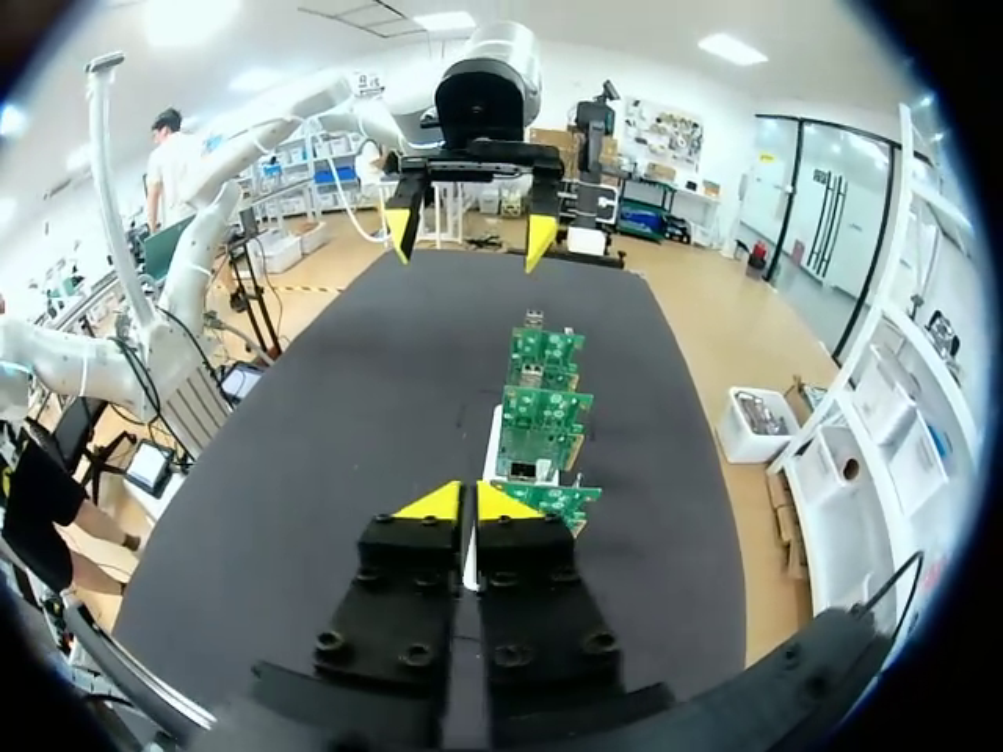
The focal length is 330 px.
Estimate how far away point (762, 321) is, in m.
2.116
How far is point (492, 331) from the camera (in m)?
0.550
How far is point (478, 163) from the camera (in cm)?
23.7
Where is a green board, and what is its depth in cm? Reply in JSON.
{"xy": [544, 351], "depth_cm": 30.2}
